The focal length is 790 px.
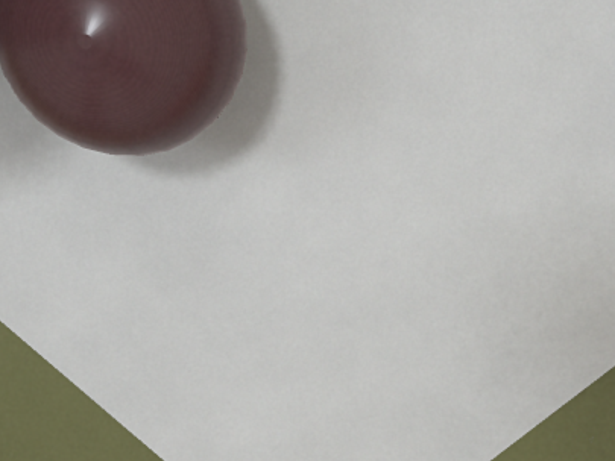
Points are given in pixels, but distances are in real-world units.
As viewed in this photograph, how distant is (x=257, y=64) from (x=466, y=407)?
0.146 metres

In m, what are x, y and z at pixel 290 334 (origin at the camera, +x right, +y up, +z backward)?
(-0.006, -0.038, -0.287)

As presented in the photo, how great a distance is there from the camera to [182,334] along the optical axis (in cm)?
28.9

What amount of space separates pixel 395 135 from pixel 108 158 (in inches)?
3.80

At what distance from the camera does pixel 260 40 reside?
0.258 meters

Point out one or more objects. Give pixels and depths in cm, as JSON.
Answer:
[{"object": "ball", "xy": [119, 29], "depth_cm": 19.4}]

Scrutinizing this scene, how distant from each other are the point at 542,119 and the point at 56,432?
21.2cm

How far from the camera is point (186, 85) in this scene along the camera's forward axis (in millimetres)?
206

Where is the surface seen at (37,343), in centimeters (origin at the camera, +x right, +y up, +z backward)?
(-9.8, -4.1, -29.4)

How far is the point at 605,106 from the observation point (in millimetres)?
256

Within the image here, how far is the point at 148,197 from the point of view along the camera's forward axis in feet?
0.903

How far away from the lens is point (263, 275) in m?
0.281

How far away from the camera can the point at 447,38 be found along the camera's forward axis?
25.4cm

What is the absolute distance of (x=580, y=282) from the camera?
27.4cm
